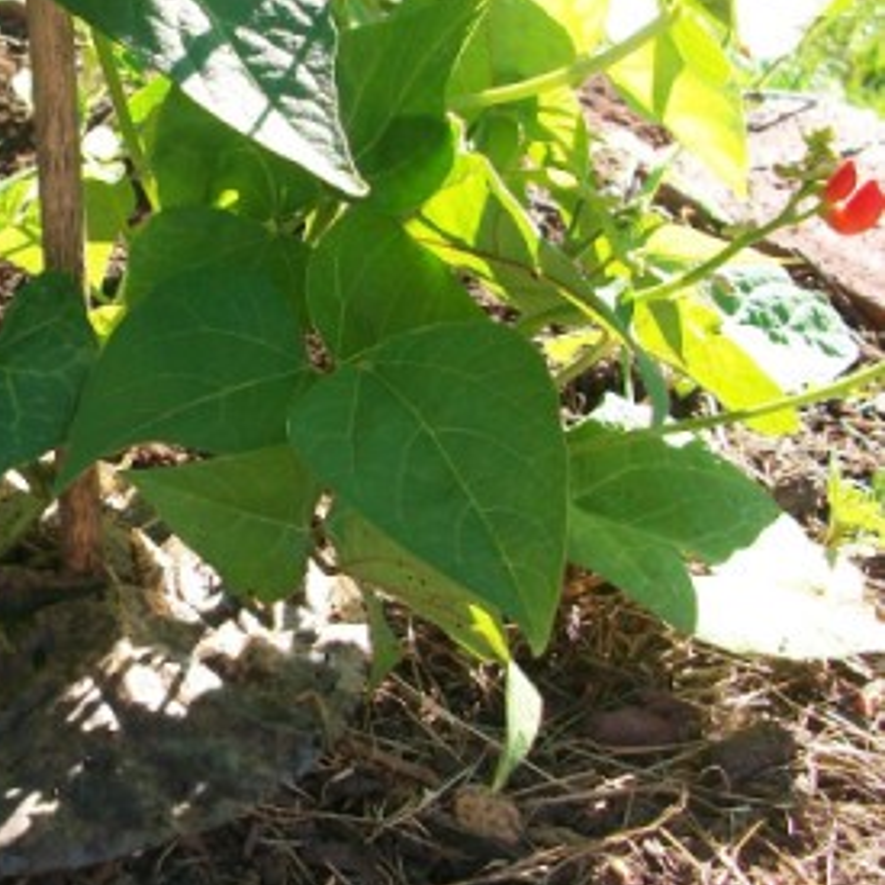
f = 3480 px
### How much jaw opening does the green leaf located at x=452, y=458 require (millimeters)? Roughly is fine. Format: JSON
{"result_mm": 103}

